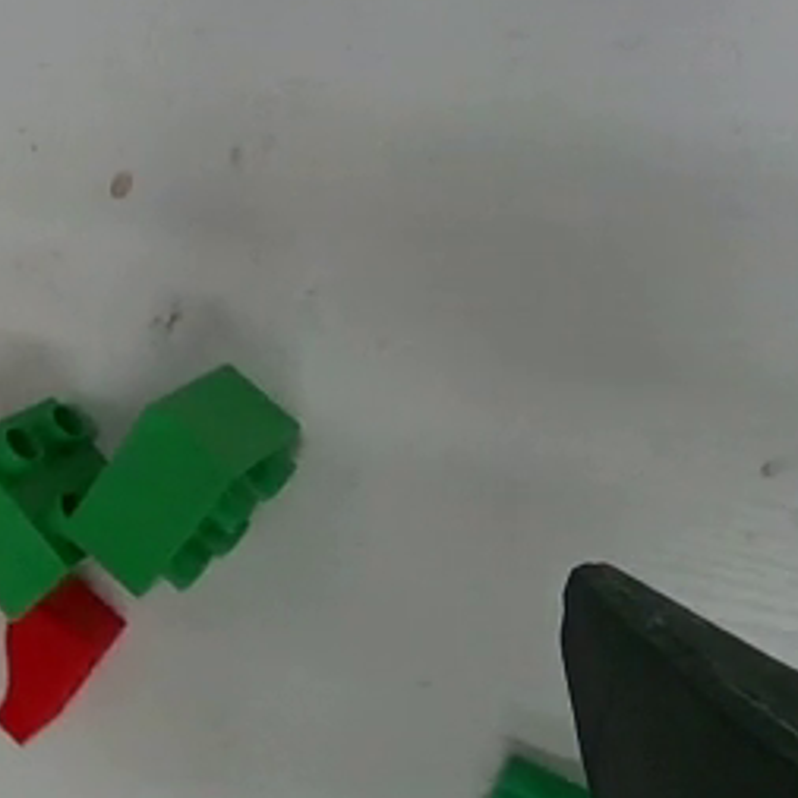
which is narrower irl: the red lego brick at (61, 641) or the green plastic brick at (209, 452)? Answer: red lego brick
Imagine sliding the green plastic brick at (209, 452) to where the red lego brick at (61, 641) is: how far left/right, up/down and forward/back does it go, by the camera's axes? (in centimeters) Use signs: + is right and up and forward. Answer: -3.1, -3.9, +4.4
